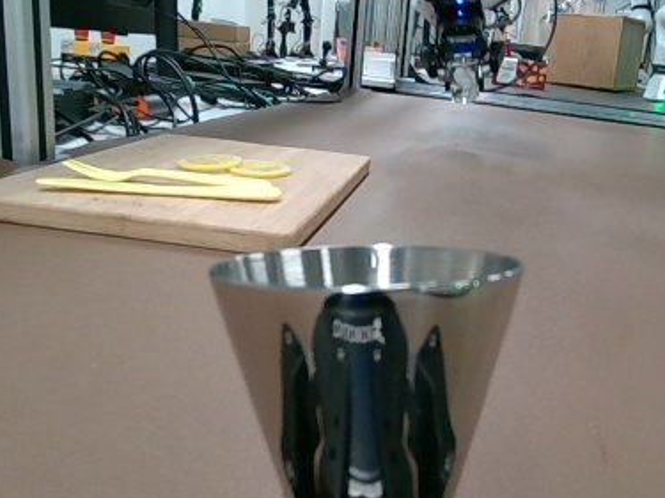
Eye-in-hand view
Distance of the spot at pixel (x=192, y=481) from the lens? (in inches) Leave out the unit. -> 9.5
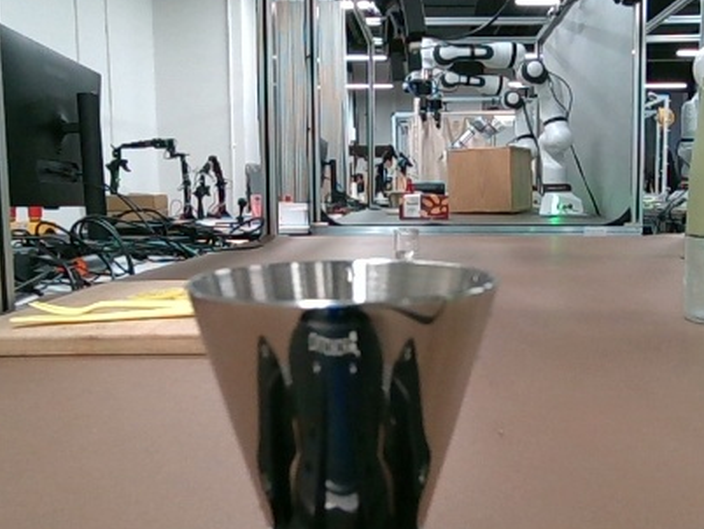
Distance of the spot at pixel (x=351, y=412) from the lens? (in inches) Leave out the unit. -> 3.5
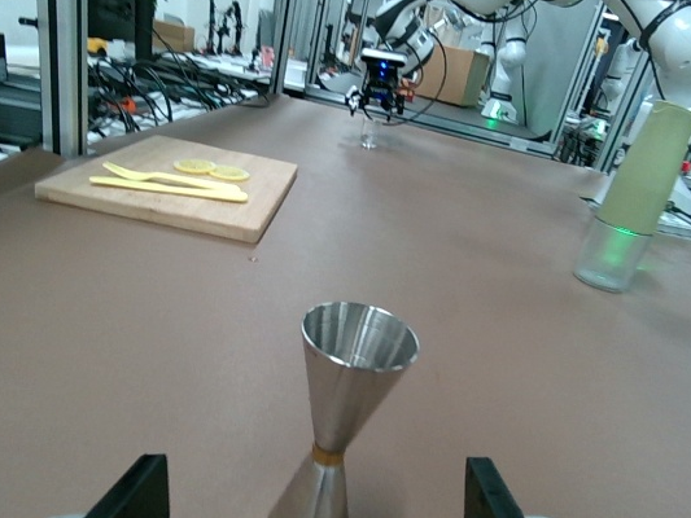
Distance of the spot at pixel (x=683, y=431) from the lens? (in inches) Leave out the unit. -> 15.1
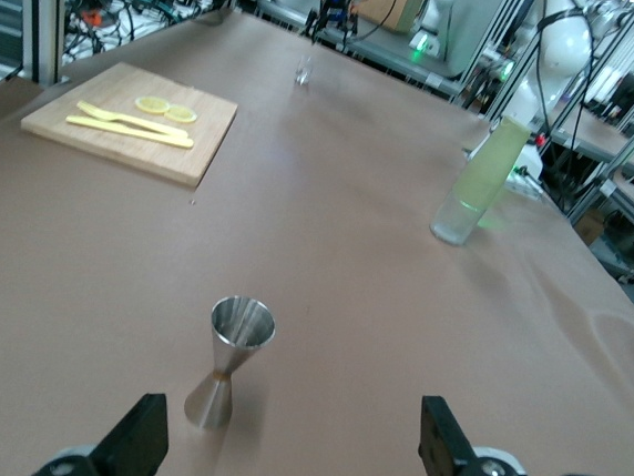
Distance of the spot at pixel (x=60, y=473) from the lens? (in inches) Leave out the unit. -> 4.0
